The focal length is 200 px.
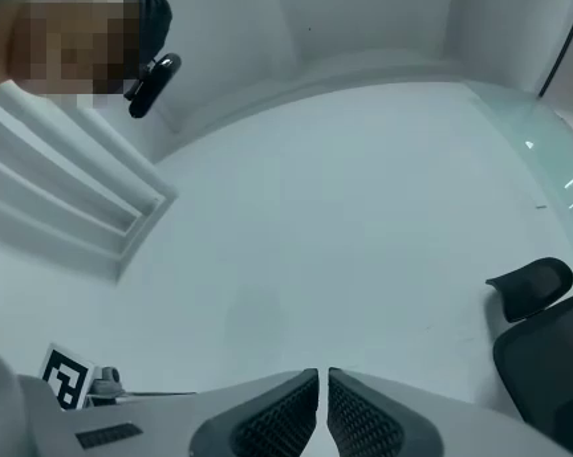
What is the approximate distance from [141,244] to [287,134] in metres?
1.05

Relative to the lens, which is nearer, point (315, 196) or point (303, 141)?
point (315, 196)

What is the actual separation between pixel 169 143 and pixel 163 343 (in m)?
1.79

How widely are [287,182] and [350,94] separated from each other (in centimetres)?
79.6

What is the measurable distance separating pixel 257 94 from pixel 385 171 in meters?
1.48

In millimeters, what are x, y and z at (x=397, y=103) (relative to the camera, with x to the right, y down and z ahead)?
(616, -771, 1021)

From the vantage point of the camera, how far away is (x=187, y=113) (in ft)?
6.29

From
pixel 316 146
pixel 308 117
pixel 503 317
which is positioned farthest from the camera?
pixel 308 117

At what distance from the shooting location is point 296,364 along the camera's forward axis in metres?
0.56

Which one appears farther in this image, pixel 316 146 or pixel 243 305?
pixel 316 146

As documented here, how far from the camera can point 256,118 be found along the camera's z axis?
4.263 feet

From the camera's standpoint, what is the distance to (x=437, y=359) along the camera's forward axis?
42.5 centimetres

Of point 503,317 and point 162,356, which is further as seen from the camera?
point 162,356

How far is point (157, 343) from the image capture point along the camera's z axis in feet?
2.54

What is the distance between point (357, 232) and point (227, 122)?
151.8 cm

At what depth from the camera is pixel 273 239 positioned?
0.81 metres

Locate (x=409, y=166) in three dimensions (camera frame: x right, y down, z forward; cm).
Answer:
(52.8, -29.7, 78.9)

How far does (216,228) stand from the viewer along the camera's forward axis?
3.092ft

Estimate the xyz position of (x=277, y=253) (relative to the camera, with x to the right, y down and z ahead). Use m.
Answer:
(-0.035, 0.097, 0.779)

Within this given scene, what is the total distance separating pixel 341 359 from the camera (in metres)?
0.53

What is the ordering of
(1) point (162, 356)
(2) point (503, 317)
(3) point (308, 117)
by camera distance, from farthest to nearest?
1. (3) point (308, 117)
2. (1) point (162, 356)
3. (2) point (503, 317)

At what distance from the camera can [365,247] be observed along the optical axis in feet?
2.23

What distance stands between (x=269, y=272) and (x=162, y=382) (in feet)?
2.33
